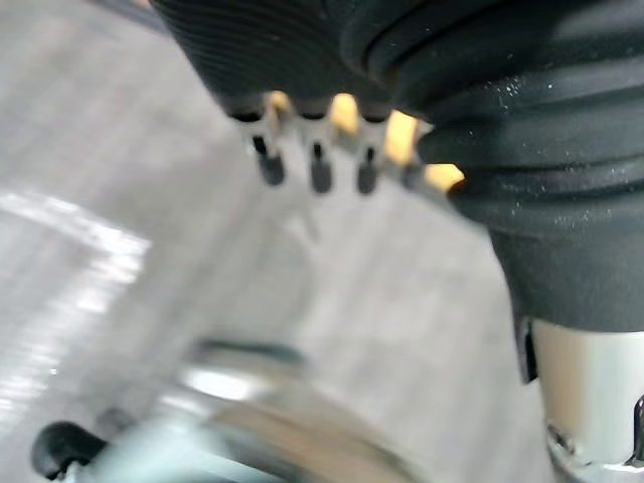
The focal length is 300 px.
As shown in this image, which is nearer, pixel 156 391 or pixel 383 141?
pixel 383 141

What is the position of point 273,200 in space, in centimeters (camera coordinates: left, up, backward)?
(11.3, 9.4, -57.8)

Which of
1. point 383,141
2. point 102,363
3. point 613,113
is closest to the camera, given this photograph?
point 613,113

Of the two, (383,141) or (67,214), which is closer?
(383,141)

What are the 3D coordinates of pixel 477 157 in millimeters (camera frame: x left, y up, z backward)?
(-30, 19, -63)

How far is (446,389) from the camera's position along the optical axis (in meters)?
0.607

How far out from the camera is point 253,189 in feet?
1.885

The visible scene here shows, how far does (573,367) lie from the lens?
78 millimetres

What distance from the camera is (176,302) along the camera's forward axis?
0.534 meters

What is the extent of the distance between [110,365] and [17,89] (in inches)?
20.48

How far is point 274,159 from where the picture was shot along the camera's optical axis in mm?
161

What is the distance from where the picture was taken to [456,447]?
0.601 meters

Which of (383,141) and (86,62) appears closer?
(383,141)

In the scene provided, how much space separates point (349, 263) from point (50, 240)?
52.2 centimetres

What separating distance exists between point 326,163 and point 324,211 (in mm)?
415

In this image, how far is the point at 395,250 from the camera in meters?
0.612

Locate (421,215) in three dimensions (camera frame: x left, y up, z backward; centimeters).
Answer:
(-18.2, 7.1, -62.8)

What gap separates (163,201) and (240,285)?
205mm

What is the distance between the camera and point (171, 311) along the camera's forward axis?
531mm

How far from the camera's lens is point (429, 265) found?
0.622m

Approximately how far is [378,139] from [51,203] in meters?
0.635

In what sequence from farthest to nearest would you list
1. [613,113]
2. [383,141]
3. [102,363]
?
[102,363]
[383,141]
[613,113]

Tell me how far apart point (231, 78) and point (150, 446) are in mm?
235
